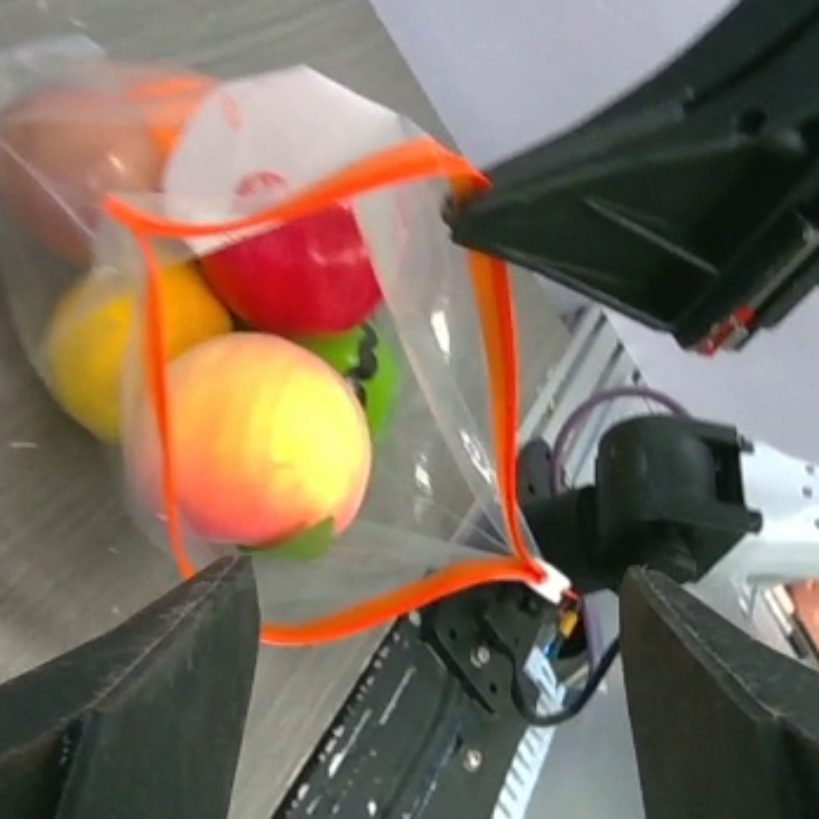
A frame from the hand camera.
If the robot grabbed at the view's centre and missed the yellow fruit seen at (85,358), which way should the next attempt move, left or right?
left
If the arm reached for the image centre instead of the yellow fruit seen at (85,358), which way would it be off from the yellow fruit seen at (85,358), right or left?
right
